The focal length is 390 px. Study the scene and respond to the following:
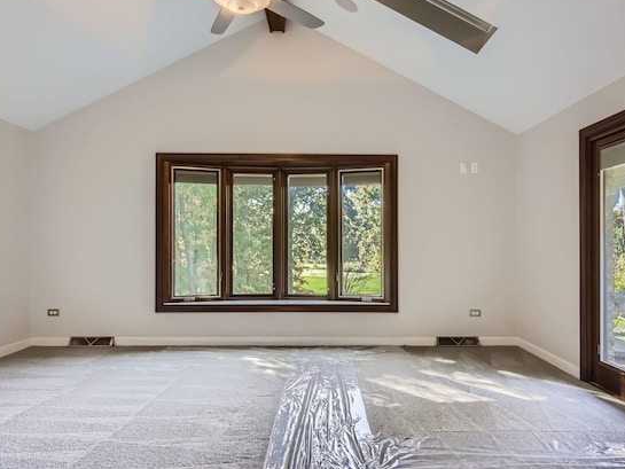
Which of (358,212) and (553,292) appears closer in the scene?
(553,292)

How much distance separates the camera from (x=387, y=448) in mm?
2188

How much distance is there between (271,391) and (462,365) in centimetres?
185

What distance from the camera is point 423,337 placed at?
4328 millimetres

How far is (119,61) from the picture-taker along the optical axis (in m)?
3.81

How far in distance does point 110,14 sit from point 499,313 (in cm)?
479

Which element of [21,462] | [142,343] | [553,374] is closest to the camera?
[21,462]

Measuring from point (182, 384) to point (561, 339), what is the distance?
3.38 m

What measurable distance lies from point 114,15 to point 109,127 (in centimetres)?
131

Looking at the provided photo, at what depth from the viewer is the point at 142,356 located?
3.89 metres

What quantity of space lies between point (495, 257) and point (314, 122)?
8.19 feet

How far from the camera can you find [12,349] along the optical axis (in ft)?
13.1

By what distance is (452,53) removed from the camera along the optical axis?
3480 mm

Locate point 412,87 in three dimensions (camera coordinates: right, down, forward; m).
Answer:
(1.10, -1.62, 4.32)

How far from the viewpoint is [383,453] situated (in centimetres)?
215

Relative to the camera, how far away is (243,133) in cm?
430

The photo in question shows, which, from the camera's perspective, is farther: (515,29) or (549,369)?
(549,369)

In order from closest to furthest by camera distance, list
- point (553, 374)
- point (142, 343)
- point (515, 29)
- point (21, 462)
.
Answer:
point (21, 462) < point (515, 29) < point (553, 374) < point (142, 343)

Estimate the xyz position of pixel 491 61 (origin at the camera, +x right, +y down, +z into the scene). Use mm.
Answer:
(1521, -1476, 3343)

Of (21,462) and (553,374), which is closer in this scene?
(21,462)

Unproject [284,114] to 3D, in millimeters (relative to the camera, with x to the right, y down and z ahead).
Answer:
(-308, -1338, 4306)

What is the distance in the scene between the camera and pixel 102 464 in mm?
2042

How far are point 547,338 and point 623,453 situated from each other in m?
1.76
